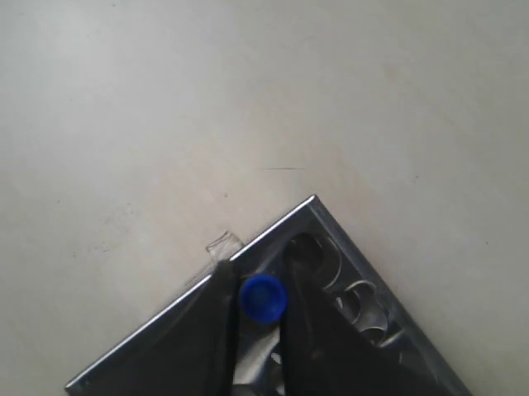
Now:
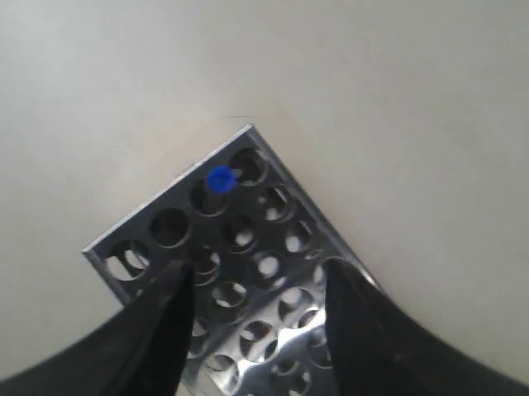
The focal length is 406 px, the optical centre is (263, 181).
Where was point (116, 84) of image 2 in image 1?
[138, 126]
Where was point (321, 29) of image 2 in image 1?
[401, 55]
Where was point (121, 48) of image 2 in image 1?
[145, 81]
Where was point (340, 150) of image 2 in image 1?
[428, 215]
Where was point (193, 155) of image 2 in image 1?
[230, 218]
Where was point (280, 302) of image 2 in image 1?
out of view
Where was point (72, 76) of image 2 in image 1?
[85, 116]
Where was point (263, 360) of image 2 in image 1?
out of view
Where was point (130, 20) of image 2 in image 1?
[158, 47]
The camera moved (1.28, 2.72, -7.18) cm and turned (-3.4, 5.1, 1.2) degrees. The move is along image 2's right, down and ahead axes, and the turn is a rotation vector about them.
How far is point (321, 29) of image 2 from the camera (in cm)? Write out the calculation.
Same point in image 1: (401, 55)
Lens distortion: small
Corrected for the turn = (401, 55) rotated by (3.4, -5.1, -1.2) degrees = (361, 29)
Parallax in x = 361 - 321 = 40 px
Pixels from centre = 361 - 263 = 98 px
Depth = (focal length × move right - pixels from centre × move ahead) / parallax = (406 × 1.28 - 98 × (-7.18)) / 40 = (519.68 - (-703.64)) / 40 = 1223.32 / 40 = 30.6 cm
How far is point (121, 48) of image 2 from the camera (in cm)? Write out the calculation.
Same point in image 1: (145, 81)
Lens distortion: small
Corrected for the turn = (145, 81) rotated by (3.4, -5.1, -1.2) degrees = (100, 54)
Parallax in x = 100 - 121 = -21 px
Pixels from centre = 100 - 263 = -163 px
Depth = (focal length × move right - pixels from centre × move ahead) / parallax = (406 × 1.28 - (-163) × (-7.18)) / (-21) = (519.68 - 1170.34) / (-21) = -650.66 / (-21) = 31.0 cm
